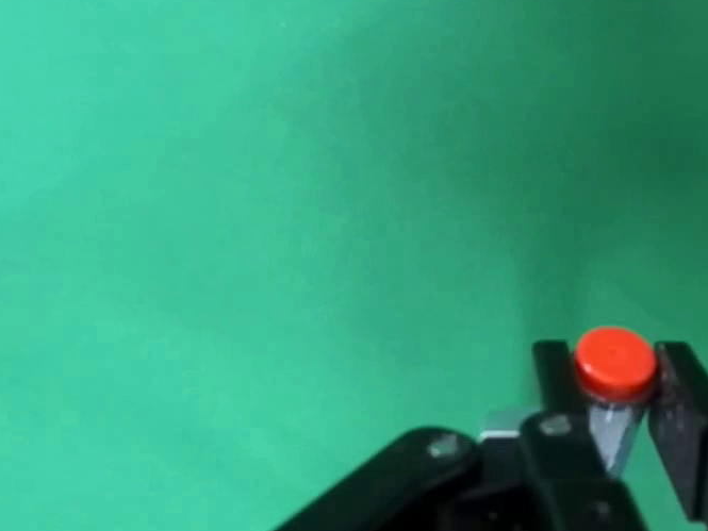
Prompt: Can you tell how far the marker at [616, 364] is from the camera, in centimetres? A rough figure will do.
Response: about 15 centimetres

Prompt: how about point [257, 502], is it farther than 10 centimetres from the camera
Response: yes

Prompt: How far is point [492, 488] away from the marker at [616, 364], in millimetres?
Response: about 47 millimetres

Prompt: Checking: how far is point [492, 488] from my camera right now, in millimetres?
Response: about 116 millimetres

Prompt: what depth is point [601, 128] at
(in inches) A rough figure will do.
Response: about 9 inches

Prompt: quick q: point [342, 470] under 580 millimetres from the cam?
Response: yes

